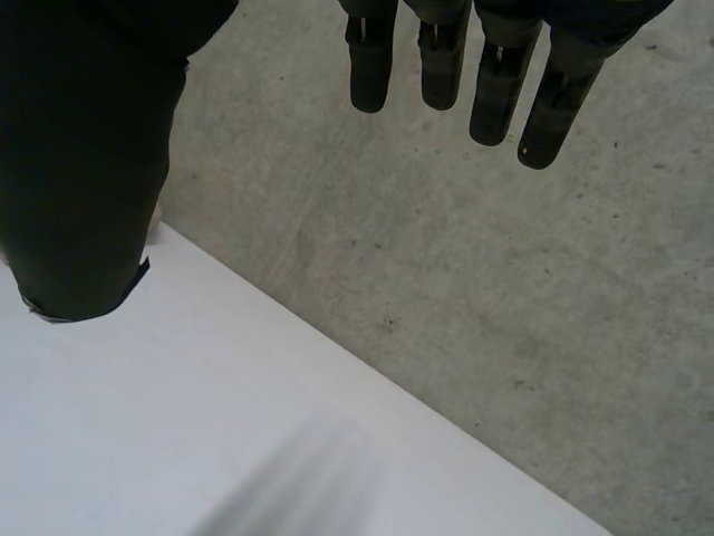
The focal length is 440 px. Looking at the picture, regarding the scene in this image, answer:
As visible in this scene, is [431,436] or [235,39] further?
[235,39]

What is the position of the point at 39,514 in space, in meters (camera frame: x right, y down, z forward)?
(-0.184, 0.147, 0.256)

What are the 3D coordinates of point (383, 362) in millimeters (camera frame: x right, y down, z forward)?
(47, 152, 683)

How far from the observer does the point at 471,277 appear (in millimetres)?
632

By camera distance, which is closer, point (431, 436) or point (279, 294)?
point (431, 436)

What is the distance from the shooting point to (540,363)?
611 mm

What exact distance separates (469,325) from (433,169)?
0.23 meters

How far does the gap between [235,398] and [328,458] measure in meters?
0.11

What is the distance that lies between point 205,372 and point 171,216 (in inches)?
16.74

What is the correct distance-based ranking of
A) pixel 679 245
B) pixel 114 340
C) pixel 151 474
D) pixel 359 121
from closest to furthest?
pixel 151 474
pixel 114 340
pixel 679 245
pixel 359 121

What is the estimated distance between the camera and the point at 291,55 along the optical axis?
2.264ft

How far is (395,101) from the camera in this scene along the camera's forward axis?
646 millimetres

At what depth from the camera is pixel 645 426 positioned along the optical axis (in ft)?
1.89

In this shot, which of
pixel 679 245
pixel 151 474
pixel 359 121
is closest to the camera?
pixel 151 474

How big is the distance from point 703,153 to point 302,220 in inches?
21.37

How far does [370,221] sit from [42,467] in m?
0.49

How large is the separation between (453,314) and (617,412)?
9.88 inches

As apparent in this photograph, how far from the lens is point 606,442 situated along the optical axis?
59.3 cm

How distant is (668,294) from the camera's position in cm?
55.7

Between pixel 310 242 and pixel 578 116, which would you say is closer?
pixel 578 116

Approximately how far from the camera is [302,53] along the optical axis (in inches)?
26.92

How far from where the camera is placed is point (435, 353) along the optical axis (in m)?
0.66

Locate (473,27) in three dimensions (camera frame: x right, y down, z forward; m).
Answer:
(0.167, -0.328, 0.604)
